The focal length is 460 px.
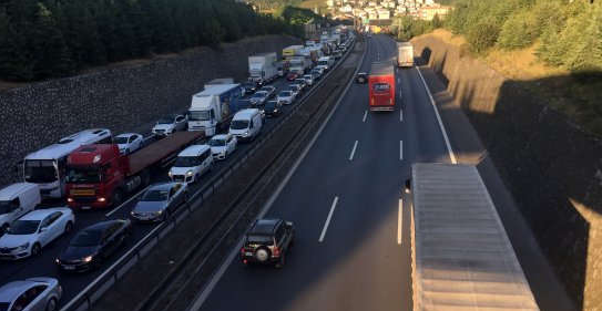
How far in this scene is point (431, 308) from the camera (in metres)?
10.0

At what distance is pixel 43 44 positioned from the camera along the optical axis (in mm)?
35179

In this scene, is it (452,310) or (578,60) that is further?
(578,60)

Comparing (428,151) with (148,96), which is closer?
(428,151)

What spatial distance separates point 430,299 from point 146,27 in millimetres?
50650

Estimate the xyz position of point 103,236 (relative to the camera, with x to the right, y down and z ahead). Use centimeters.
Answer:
(-788, 323, 1837)

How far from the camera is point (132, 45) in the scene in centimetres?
4833

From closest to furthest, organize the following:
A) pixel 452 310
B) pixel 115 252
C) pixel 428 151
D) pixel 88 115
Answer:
pixel 452 310 → pixel 115 252 → pixel 428 151 → pixel 88 115

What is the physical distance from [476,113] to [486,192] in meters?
21.3

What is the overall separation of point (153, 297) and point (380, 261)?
807 cm

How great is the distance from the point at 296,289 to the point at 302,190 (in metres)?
9.40

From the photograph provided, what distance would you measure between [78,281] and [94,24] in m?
31.6

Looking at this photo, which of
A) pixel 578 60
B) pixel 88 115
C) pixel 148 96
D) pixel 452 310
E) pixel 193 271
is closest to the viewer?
pixel 452 310

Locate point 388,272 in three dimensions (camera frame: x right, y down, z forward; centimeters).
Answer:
(313, 420, 1623)

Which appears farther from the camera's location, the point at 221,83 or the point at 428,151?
the point at 221,83

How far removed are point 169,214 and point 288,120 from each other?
1889cm

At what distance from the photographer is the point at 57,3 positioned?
41.1 meters

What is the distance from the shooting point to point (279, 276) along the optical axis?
16517mm

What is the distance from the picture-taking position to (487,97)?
32.9m

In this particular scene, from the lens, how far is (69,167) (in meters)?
23.8

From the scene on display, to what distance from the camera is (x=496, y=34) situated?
46.3 m

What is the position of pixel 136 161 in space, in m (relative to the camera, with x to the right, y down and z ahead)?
(-10.03, 0.34, 28.08)

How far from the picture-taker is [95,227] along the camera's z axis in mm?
18798
